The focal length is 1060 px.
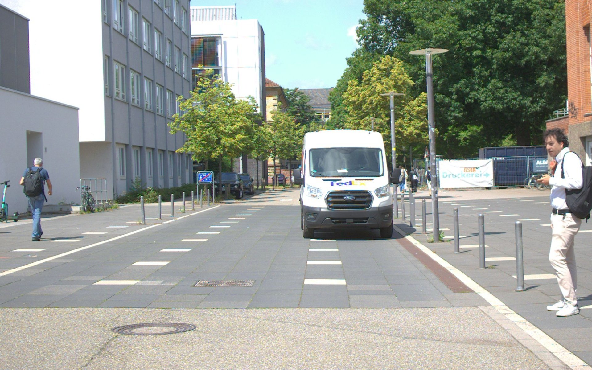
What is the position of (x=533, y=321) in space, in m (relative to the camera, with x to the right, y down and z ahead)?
(2.33, 1.35, 10.27)

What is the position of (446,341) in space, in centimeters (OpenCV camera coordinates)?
(134, 140, 929)

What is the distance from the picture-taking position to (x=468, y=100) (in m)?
70.0

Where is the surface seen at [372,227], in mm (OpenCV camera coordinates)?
(1687, 1000, 22877)

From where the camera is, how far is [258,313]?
435 inches

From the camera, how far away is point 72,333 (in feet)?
31.9

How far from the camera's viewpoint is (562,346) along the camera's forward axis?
8.78 m

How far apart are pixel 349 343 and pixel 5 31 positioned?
112 ft

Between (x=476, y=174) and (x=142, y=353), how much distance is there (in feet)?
193

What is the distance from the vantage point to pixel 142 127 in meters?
59.4

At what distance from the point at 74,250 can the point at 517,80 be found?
54.3m

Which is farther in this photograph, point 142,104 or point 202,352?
point 142,104

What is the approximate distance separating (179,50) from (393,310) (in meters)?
66.7

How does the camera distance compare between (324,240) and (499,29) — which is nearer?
(324,240)

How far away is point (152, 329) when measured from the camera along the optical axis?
10.1 metres

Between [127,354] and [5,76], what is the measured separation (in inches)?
1327

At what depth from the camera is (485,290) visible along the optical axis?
42.5 ft

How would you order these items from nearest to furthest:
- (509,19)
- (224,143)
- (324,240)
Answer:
1. (324,240)
2. (224,143)
3. (509,19)

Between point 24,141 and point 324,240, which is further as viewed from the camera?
point 24,141

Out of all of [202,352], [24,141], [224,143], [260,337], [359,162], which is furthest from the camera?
[224,143]

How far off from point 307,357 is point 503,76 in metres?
63.8

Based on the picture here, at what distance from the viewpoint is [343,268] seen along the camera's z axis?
16.1m

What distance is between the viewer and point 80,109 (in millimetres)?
45917
